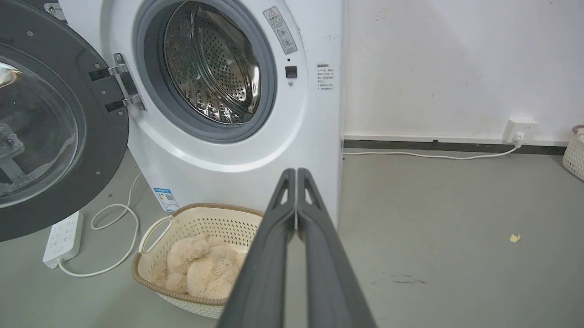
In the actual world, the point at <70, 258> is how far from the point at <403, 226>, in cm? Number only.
108.8
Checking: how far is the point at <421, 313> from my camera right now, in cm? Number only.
49.6
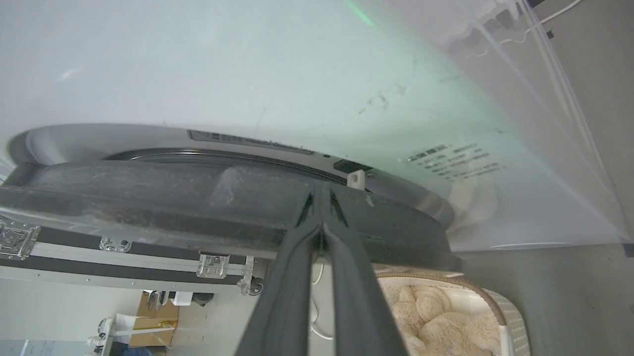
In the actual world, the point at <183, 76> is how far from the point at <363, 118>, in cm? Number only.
6.4
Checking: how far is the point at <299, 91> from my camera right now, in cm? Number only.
8.1
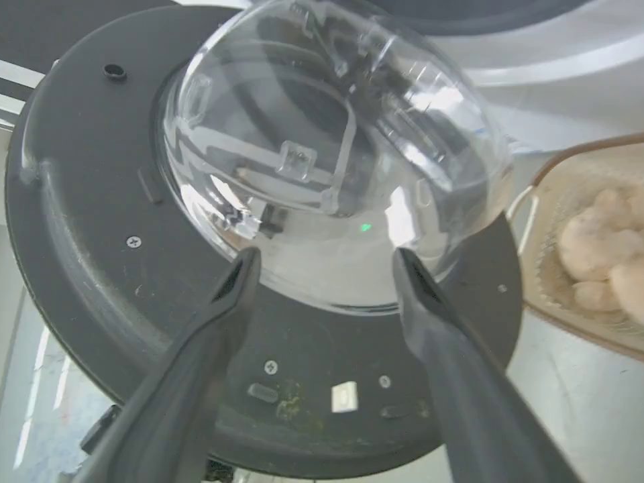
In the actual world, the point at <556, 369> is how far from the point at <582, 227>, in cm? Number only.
25.2
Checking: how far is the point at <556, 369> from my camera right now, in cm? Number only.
52.4
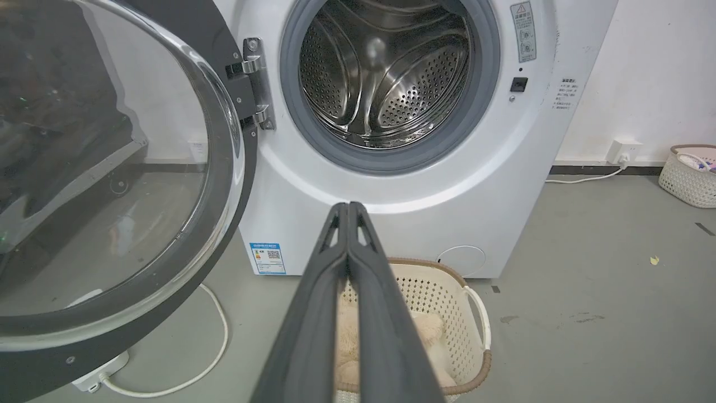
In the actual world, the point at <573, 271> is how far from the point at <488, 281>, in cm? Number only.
24.8
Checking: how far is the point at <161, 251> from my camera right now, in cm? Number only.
34.4
